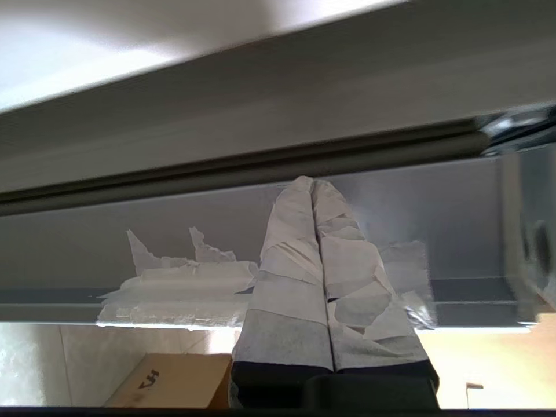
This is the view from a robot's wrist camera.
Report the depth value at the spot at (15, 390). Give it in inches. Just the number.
41.3
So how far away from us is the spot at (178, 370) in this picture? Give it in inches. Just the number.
57.7
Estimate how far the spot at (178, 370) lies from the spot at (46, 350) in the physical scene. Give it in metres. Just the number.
0.494
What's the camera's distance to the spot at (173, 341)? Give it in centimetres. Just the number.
156.2
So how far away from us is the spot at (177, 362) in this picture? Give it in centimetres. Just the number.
151.9
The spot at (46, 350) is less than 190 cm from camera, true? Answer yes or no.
yes
